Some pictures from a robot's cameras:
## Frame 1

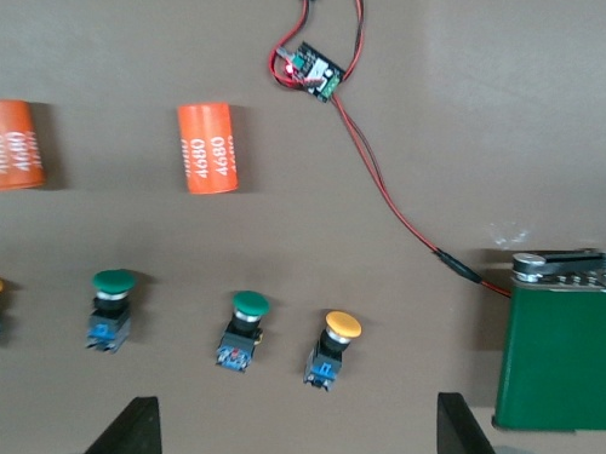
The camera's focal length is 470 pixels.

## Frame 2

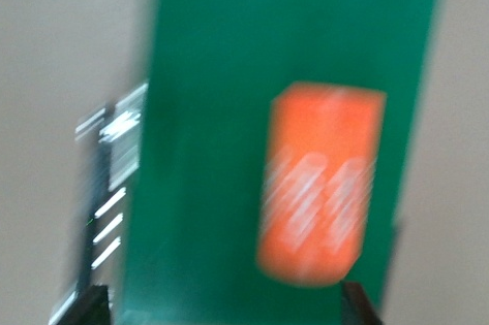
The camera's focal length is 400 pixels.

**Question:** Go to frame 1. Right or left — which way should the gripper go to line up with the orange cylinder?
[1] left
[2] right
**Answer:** 1

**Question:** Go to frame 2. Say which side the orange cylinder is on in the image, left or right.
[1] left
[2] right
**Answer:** 2

